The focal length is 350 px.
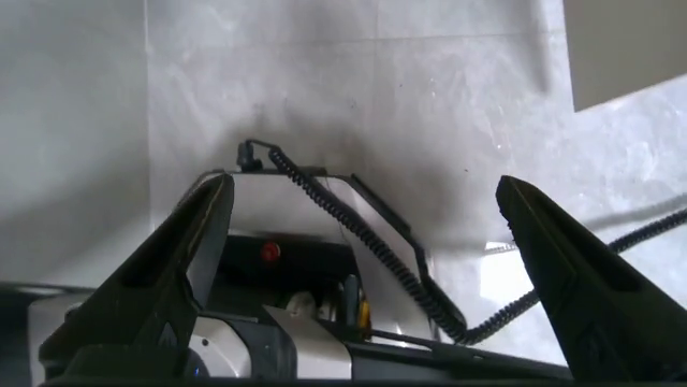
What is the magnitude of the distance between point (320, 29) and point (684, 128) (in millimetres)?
692

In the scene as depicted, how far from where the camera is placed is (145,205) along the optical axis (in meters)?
0.915

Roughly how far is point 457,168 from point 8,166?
850 millimetres

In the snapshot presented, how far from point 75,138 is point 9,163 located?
0.128 meters

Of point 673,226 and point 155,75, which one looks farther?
point 155,75

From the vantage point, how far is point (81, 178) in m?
0.757

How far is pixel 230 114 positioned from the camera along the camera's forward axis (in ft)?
2.758

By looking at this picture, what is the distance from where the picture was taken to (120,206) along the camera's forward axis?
850mm

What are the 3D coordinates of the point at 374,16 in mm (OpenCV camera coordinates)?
(65, -361, 712)

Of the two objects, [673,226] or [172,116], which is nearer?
[673,226]

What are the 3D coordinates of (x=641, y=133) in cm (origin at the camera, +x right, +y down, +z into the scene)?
(52.6, -10.5, 60.8)

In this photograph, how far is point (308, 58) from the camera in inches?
30.12

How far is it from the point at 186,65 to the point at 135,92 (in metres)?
0.146

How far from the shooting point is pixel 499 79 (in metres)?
0.662

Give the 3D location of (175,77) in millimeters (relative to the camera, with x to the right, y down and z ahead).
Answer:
(-417, -288, 869)

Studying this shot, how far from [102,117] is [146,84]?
157 millimetres

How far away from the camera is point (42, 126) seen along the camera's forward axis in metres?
0.678

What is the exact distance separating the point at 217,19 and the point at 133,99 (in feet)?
0.945

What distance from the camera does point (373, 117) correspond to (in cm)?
73.9

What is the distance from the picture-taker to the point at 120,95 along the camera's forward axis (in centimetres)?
82.3
